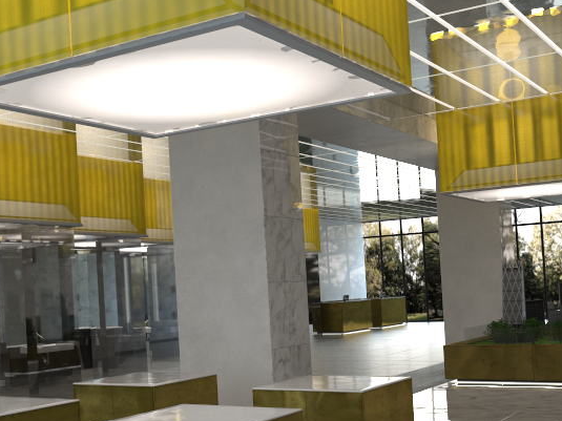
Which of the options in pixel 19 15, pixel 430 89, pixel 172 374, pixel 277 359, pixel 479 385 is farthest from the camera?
pixel 479 385

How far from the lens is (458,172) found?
2060 centimetres

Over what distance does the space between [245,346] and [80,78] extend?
699cm

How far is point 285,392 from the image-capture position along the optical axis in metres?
10.0

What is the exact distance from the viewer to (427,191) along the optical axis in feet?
127

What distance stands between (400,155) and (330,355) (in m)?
9.26

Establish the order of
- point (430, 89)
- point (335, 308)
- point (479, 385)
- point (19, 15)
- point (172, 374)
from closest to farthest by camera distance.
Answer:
point (19, 15) → point (172, 374) → point (430, 89) → point (479, 385) → point (335, 308)

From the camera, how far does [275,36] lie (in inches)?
272

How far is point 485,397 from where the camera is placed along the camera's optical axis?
59.5 ft

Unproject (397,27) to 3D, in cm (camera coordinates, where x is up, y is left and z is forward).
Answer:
(173, -106, 920)

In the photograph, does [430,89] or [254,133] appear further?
[430,89]

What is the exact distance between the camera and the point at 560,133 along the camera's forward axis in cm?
1980

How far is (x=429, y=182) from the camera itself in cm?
3500

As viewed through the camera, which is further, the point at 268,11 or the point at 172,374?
the point at 172,374

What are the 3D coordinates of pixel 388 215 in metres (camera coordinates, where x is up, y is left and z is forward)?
(-0.36, -5.52, 50.73)

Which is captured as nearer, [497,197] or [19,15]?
[19,15]

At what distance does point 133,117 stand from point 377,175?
22.8 metres

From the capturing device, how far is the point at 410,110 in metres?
20.2

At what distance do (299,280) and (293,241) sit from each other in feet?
2.08

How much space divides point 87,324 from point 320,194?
492 inches

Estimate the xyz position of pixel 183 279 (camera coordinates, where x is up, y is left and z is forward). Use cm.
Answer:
(-110, 154, 1426)

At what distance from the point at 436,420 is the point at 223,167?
542 cm

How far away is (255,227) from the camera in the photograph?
45.1ft
